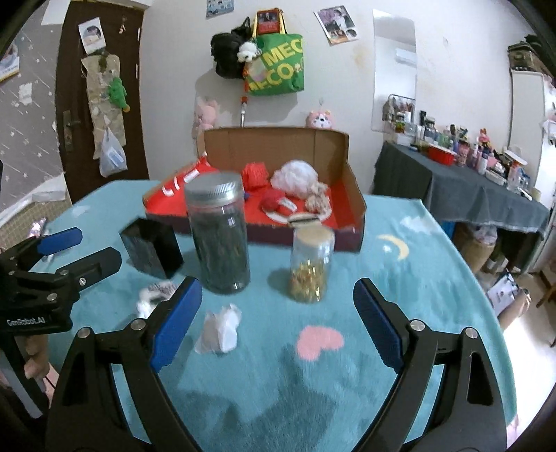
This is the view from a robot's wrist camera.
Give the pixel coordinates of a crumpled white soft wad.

<221, 328>

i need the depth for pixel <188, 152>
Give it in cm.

147.2 centimetres

